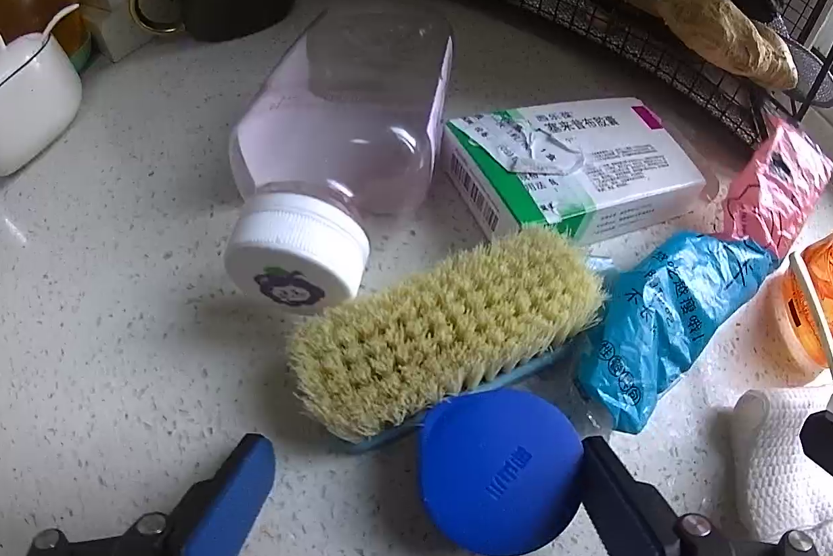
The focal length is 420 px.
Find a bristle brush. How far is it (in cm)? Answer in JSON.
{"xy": [448, 330], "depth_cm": 10.4}
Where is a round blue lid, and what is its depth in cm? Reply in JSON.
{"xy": [499, 472], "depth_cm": 9.5}
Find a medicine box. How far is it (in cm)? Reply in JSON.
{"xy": [577, 167], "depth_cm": 13.2}
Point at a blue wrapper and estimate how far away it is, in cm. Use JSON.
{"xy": [665, 330], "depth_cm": 10.7}
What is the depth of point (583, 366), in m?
0.110
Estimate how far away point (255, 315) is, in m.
0.130
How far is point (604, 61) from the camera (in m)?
0.210
